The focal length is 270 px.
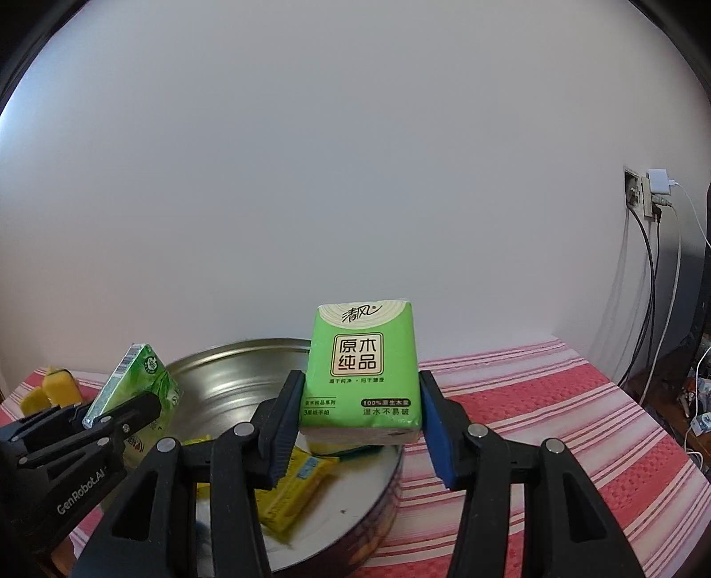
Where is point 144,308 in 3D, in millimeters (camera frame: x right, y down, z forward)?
(-337, 4, 343)

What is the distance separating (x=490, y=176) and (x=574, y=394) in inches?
11.37

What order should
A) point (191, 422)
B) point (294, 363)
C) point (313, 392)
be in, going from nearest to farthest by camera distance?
point (313, 392) → point (191, 422) → point (294, 363)

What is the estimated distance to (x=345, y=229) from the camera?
0.32 meters

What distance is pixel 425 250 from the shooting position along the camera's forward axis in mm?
330

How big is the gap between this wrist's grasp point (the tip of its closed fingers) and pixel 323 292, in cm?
22.8

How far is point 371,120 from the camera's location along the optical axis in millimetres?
262

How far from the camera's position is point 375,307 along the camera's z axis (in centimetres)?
12.4

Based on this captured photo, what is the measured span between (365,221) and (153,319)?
1.187 ft

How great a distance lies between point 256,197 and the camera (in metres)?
0.30

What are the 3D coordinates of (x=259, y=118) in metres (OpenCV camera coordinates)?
(-0.113, -0.227, 0.255)

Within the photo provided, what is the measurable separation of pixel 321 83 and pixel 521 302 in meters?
0.41

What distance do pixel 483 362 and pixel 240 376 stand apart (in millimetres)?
303

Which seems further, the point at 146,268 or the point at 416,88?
the point at 146,268

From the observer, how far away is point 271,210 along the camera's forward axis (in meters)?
0.30

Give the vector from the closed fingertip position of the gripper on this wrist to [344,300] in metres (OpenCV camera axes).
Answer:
(-0.013, -0.044, 0.224)

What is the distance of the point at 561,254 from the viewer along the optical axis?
0.33m

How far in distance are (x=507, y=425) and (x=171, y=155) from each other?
1.671 feet

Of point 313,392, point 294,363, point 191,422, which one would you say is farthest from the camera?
point 294,363

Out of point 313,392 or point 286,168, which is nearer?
point 313,392

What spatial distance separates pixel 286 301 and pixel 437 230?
0.707 feet

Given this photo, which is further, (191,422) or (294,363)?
(294,363)

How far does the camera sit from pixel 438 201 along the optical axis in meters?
0.30

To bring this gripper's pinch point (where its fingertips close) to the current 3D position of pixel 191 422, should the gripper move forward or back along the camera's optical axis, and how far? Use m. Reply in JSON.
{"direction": "forward", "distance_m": 0.093}

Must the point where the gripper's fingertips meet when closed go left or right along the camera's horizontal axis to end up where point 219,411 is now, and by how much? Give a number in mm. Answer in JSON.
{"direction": "left", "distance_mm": 141}

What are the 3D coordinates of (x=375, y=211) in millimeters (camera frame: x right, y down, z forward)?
(27, -114, 310)

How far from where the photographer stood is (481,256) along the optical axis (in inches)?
13.06
